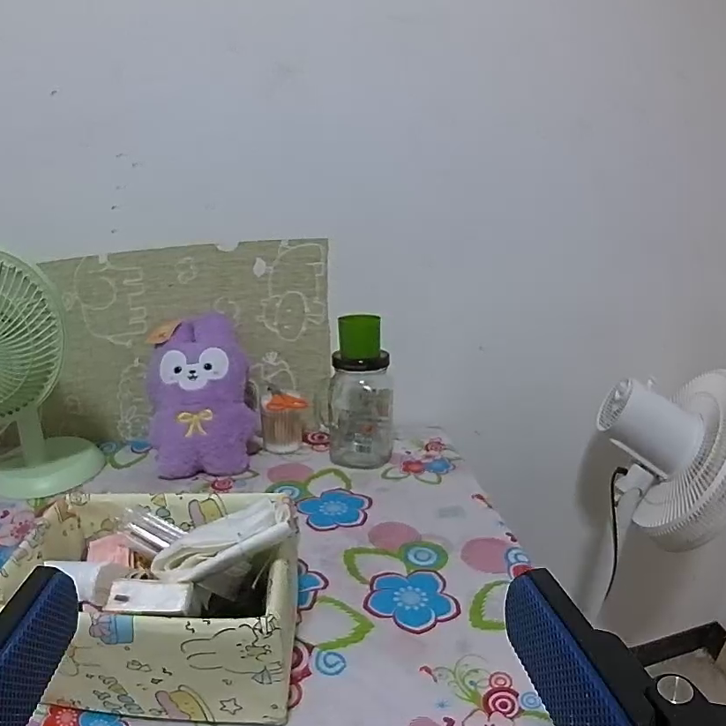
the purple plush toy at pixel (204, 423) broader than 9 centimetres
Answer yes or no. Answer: Yes.
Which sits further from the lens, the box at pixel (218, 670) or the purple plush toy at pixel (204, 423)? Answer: Looks like the purple plush toy.
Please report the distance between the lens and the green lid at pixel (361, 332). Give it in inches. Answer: It's 25.0 inches away.
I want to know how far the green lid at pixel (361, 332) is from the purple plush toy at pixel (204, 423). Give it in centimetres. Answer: roughly 22.2 centimetres
